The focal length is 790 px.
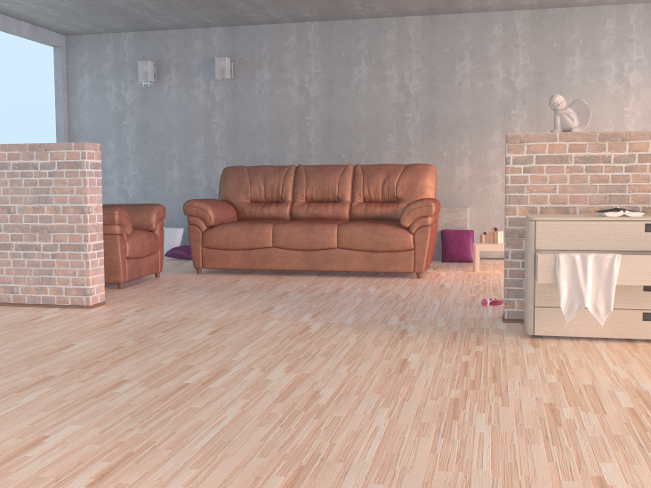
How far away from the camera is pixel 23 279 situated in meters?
5.08

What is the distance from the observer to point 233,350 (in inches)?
147

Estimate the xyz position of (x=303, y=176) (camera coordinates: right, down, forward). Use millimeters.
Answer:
(-205, -632, 7372)

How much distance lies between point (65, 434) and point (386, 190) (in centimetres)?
501

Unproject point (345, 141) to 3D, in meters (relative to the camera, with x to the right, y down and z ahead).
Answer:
(0.21, -1.07, 8.26)

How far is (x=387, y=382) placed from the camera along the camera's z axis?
3134mm

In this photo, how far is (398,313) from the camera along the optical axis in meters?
4.79

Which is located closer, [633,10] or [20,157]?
[20,157]

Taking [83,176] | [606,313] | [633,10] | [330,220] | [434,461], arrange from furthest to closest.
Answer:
[633,10], [330,220], [83,176], [606,313], [434,461]

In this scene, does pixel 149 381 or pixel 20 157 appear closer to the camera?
pixel 149 381

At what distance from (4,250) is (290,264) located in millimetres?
2400

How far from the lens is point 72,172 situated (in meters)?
4.95

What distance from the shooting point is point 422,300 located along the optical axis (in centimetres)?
529

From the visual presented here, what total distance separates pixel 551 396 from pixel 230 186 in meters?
5.00

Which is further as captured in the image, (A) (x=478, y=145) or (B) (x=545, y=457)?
(A) (x=478, y=145)

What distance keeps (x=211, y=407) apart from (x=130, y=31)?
6.77 m

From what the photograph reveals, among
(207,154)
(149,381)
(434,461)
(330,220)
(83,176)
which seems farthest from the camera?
(207,154)

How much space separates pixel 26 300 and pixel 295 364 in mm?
2463

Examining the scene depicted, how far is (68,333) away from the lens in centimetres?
416

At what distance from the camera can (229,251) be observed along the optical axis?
6794mm

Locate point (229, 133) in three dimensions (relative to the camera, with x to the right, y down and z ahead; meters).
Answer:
(-1.05, -1.20, 8.53)

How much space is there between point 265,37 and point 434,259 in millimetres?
2939

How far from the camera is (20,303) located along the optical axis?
5101mm
